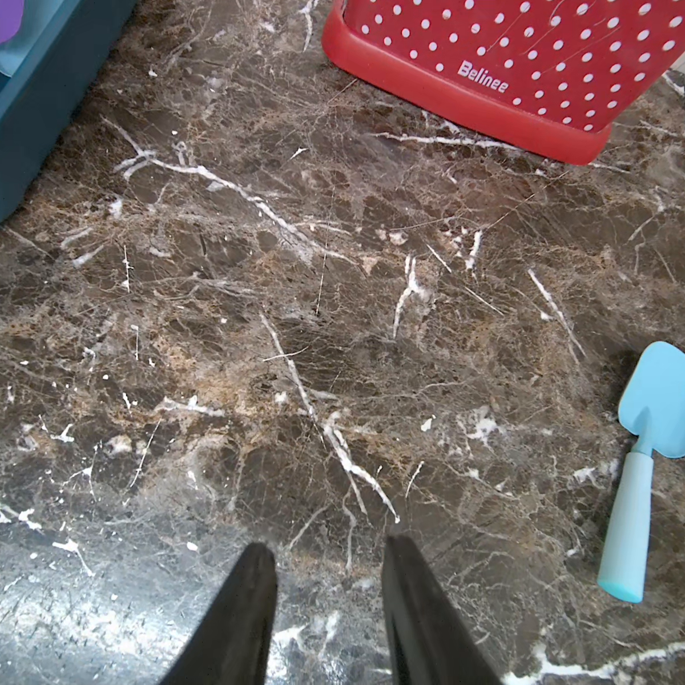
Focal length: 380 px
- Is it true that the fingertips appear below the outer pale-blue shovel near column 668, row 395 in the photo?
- Yes.
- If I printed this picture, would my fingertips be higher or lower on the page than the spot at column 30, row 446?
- Lower.
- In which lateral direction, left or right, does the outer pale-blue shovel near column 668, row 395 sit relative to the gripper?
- Right.
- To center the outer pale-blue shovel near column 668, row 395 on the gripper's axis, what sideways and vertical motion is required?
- Right by 28 cm; down by 9 cm.
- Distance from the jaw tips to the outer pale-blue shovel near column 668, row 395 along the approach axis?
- 21 cm.
